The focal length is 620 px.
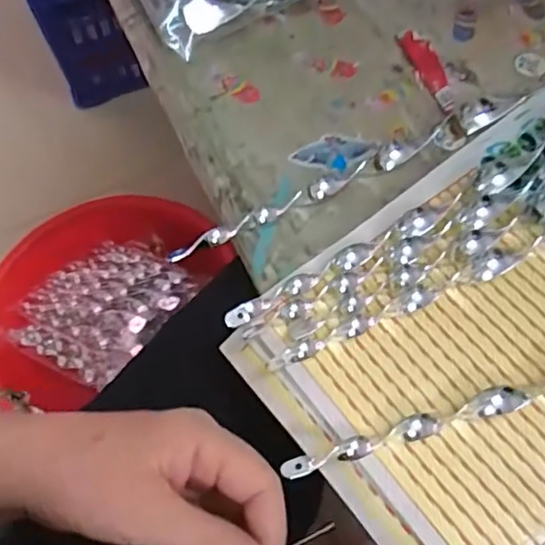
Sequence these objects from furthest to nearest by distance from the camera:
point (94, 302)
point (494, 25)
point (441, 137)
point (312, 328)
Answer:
point (94, 302) > point (494, 25) > point (441, 137) > point (312, 328)

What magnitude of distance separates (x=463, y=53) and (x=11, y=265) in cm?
84.2

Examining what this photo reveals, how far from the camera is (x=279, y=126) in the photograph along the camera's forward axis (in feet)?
1.509

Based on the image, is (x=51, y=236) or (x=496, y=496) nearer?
(x=496, y=496)

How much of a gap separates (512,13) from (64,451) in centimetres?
47.5

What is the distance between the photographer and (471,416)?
33.3 cm

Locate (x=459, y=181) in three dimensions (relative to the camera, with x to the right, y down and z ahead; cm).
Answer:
(12.3, -6.0, 41.0)

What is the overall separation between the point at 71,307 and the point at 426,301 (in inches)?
27.83

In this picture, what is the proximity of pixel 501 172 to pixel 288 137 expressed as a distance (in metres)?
0.150

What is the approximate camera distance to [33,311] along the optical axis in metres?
0.989

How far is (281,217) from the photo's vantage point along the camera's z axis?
41.4 centimetres

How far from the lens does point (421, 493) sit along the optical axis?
1.057 feet

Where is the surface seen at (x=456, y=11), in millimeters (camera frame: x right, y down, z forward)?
(151, -214, 512)

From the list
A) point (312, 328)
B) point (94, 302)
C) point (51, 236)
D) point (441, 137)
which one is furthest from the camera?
point (51, 236)

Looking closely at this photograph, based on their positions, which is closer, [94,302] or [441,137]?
[441,137]

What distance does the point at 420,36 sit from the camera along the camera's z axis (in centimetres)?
49.4

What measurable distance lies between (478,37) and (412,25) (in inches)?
2.10

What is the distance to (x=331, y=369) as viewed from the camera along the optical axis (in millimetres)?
356

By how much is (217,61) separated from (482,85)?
205mm

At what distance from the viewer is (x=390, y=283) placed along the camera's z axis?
0.374 m

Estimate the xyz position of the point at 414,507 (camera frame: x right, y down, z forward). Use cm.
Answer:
(7.5, 12.4, 32.2)

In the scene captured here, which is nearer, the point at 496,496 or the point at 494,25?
the point at 496,496

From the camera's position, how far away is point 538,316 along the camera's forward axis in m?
0.364
